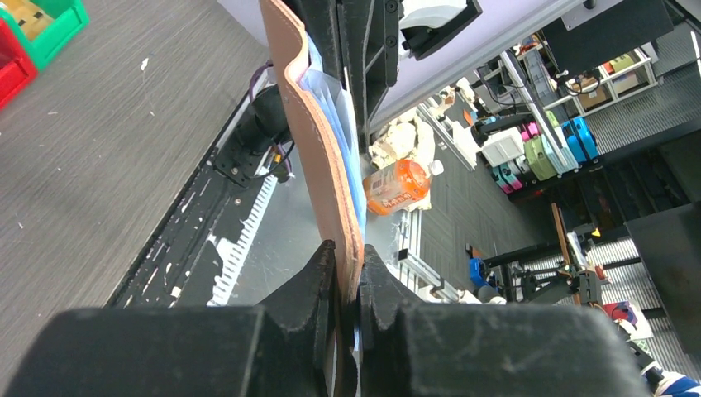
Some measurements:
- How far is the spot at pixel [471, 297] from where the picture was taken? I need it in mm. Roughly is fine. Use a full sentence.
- The camera is separated from the spot at pixel [471, 297] by 1008 millimetres.
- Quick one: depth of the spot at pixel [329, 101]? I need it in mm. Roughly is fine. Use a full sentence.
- The depth at the spot at pixel [329, 101] is 126 millimetres.
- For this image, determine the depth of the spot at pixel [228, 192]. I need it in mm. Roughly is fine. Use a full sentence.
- The camera is separated from the spot at pixel [228, 192] by 588 millimetres.
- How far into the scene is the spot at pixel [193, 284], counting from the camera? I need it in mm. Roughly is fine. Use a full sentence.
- The distance between the lens and the spot at pixel [193, 284] is 490 millimetres.
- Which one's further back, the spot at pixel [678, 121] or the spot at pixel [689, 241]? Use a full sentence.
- Comparing the spot at pixel [689, 241] and the spot at pixel [678, 121], the more distant object is the spot at pixel [678, 121].
